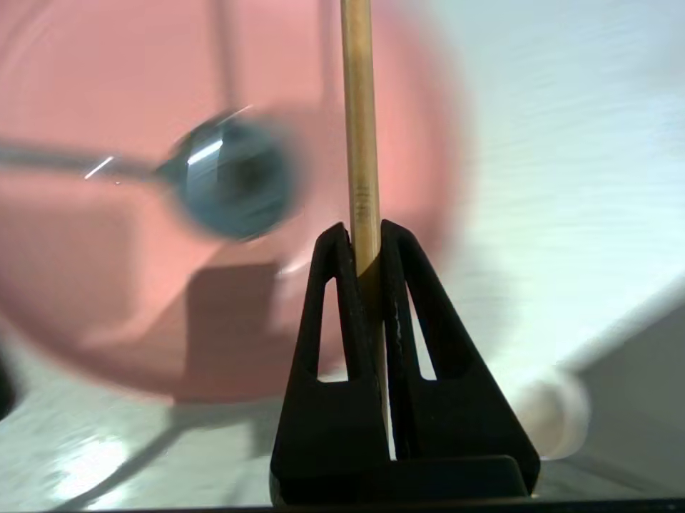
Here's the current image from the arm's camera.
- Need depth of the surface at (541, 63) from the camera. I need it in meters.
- 0.237 m.
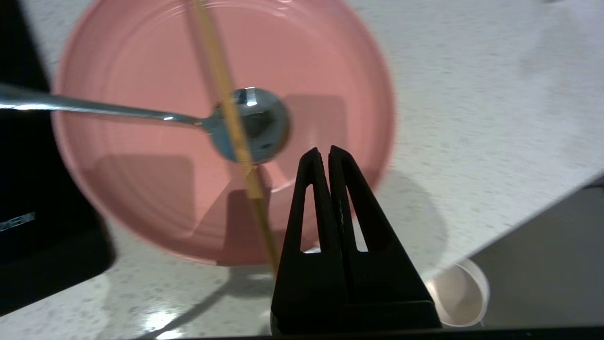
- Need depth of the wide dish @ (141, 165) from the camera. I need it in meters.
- 0.190 m.
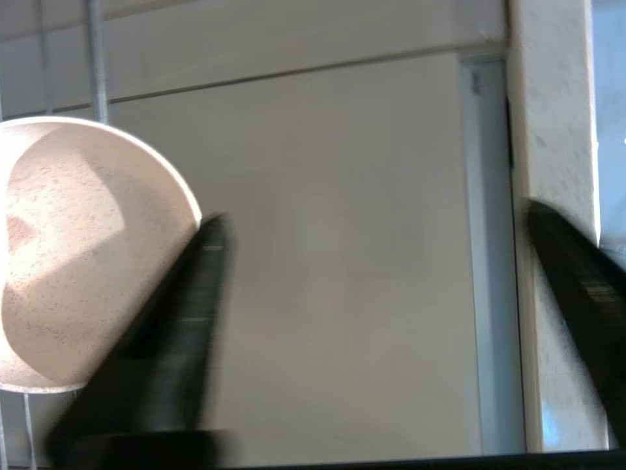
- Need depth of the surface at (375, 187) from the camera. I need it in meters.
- 0.300 m.
